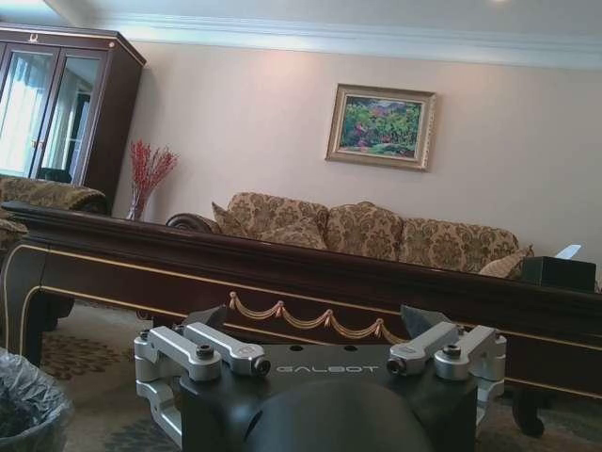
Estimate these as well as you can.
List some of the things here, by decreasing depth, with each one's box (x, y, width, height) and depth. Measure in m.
red dried flower: [131, 140, 47, 60]; 3.093 m
dark wooden cabinet: [0, 24, 146, 179]; 3.040 m
glass vase: [126, 192, 22, 29]; 3.010 m
framed painting: [326, 85, 110, 85]; 2.971 m
patterned cushion: [229, 192, 99, 45]; 2.702 m
patterned cushion: [325, 202, 79, 59]; 2.595 m
brown floral sofa: [167, 192, 353, 81]; 2.594 m
patterned cushion: [259, 218, 67, 32]; 2.498 m
patterned cushion: [399, 218, 119, 55]; 2.482 m
patterned cushion: [212, 202, 37, 36]; 2.270 m
patterned cushion: [479, 246, 53, 32]; 2.036 m
patterned cushion: [507, 245, 27, 35]; 1.943 m
brown floral sofa: [0, 175, 108, 155]; 1.669 m
patterned cushion: [0, 176, 106, 34]; 1.668 m
black tissue box: [521, 256, 75, 36]; 0.925 m
trash can: [0, 348, 73, 104]; 0.426 m

